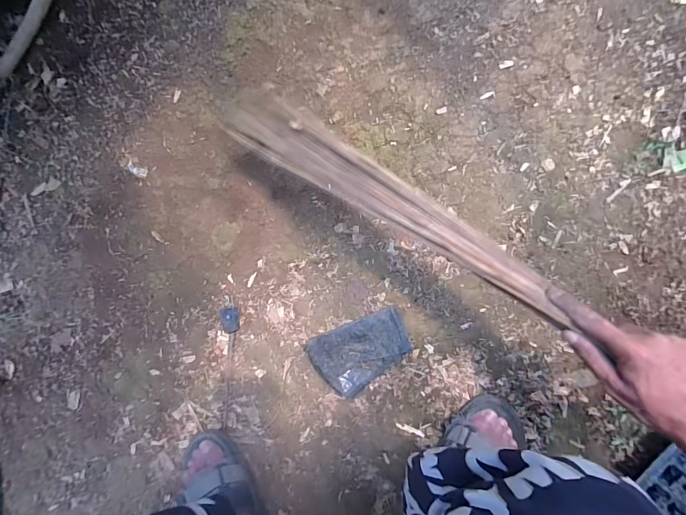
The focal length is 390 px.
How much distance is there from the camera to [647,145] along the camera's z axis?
0.563 metres

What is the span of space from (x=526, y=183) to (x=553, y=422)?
364mm

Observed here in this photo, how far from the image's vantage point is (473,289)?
589mm

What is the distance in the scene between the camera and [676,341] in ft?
1.276

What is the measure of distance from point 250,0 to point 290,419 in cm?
65.5

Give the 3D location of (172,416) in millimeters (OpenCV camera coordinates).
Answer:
(-286, 268, 642)

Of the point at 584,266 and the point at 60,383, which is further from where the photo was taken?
the point at 60,383

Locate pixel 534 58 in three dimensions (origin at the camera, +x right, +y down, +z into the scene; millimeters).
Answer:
(272, -282, 558)

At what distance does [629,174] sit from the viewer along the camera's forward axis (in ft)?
1.864

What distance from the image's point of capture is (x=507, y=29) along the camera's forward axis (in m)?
0.560

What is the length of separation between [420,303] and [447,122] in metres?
0.272

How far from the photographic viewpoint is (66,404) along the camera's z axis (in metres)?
0.654

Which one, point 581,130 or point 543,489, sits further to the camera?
point 581,130

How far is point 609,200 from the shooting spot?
1.874 feet

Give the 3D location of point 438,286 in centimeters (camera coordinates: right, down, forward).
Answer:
(14.5, 4.4, 59.6)

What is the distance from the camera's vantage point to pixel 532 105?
0.561 m

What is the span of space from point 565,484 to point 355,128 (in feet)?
1.652

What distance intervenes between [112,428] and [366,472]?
0.436 m

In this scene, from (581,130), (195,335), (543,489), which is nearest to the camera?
(543,489)

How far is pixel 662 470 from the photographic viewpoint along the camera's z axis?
1.844 feet

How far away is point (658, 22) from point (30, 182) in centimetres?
97.3

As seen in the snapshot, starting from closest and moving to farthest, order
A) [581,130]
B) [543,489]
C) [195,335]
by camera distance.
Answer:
[543,489] → [581,130] → [195,335]

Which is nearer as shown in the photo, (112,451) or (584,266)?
(584,266)
